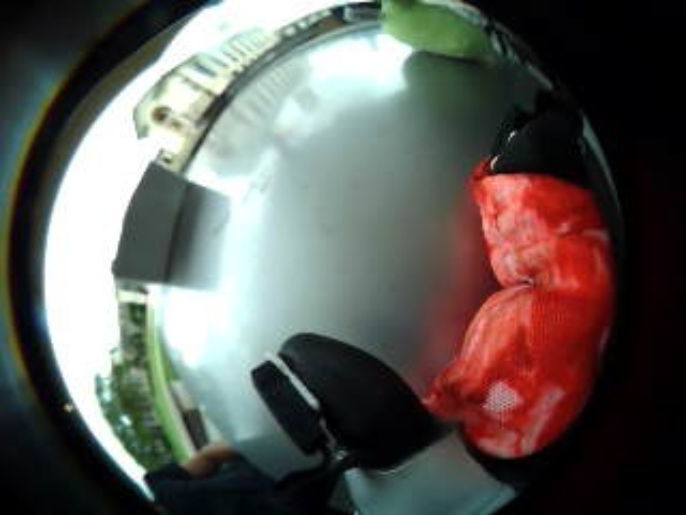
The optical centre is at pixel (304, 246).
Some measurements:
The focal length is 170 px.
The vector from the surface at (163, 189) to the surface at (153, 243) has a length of 14 centimetres.
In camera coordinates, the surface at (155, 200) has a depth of 32 centimetres.
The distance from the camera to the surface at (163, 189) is 34 centimetres.
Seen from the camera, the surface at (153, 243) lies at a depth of 31 centimetres.
